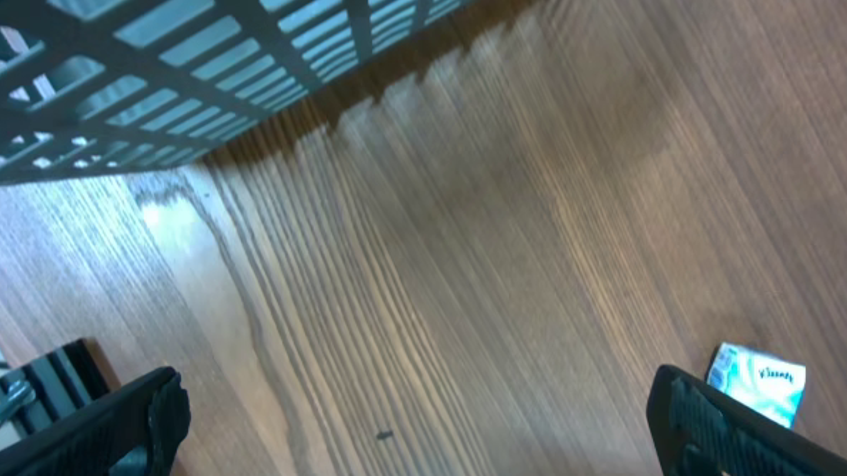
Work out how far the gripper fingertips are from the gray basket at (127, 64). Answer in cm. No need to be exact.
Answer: The gap is 13 cm.
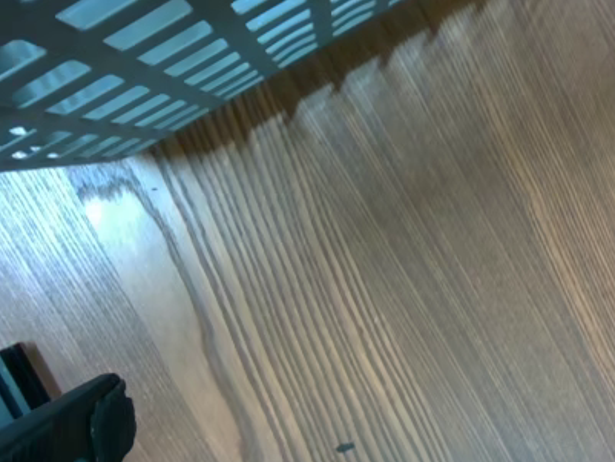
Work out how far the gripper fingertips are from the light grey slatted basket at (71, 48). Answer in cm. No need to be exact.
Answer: The gap is 13 cm.
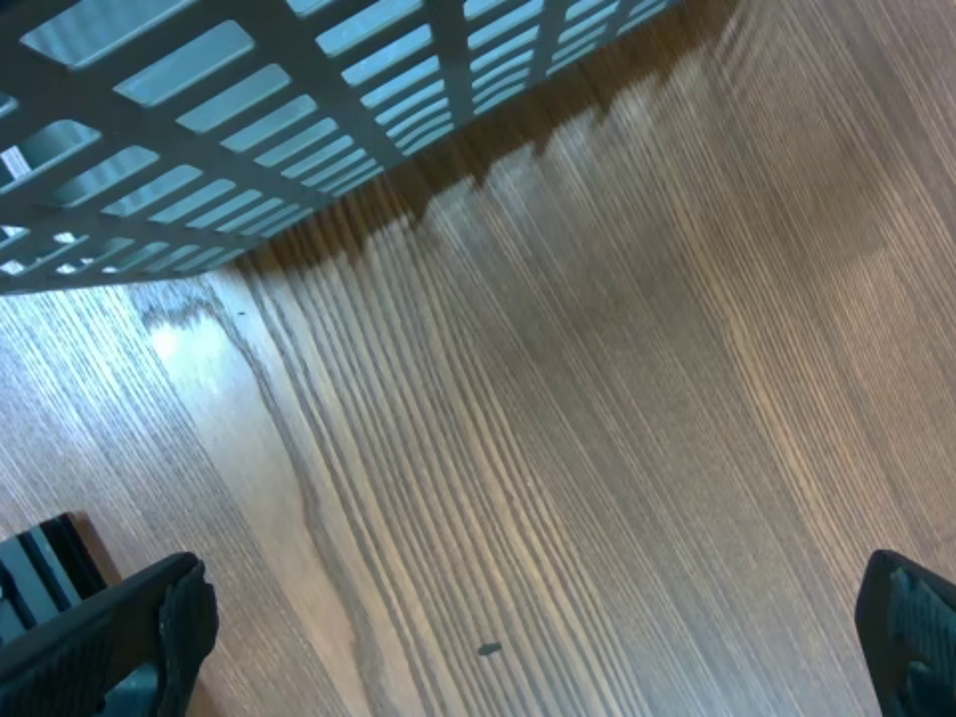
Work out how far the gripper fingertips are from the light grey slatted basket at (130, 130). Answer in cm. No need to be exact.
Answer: The gap is 13 cm.
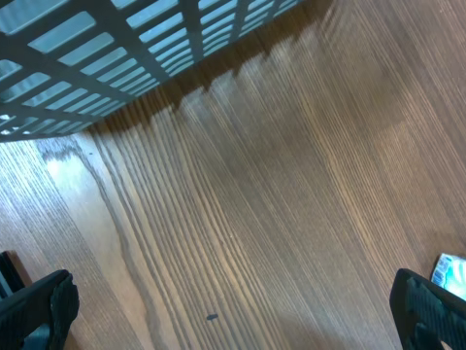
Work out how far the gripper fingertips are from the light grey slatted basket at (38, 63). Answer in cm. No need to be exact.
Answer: The gap is 13 cm.
